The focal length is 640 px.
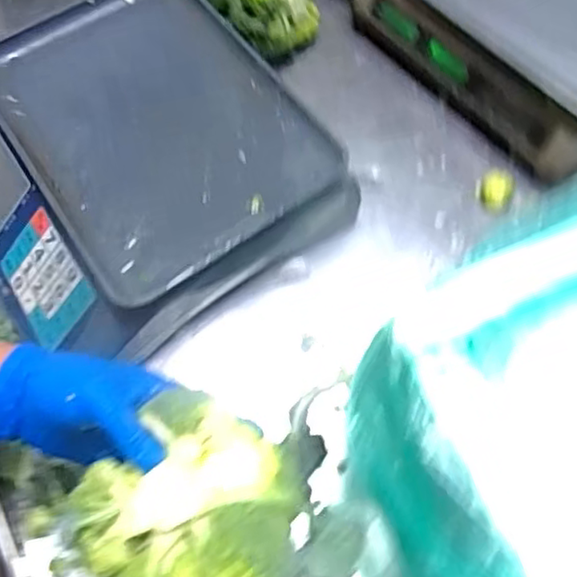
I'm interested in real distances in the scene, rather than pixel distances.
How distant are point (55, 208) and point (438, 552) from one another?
40.5 centimetres

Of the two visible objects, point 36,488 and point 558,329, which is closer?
point 558,329

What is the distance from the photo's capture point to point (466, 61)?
26.43 inches

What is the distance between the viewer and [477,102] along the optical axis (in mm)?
689

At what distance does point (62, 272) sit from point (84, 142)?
12.2 centimetres

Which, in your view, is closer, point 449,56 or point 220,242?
point 220,242

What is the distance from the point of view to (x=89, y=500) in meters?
0.39

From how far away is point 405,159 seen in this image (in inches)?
28.38

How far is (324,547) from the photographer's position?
0.44 m

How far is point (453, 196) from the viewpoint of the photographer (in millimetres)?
697

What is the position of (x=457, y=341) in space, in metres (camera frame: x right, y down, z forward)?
(0.094, 0.027, 0.373)

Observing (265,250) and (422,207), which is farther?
(422,207)

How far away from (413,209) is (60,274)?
0.37 m

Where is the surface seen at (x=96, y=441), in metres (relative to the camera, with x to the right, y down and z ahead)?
(-0.122, 0.094, 0.424)

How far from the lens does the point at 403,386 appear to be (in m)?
0.38

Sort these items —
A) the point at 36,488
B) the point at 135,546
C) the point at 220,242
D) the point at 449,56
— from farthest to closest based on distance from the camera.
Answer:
the point at 449,56
the point at 36,488
the point at 220,242
the point at 135,546

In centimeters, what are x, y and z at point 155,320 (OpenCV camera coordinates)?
(-11.7, 2.6, 56.9)

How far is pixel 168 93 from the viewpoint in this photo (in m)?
0.60

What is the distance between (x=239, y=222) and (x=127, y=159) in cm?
12.4

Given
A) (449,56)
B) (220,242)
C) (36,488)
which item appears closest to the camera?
(220,242)

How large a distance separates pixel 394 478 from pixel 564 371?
0.12 metres

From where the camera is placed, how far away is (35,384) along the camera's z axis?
42.1 cm

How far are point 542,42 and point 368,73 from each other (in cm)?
20.0
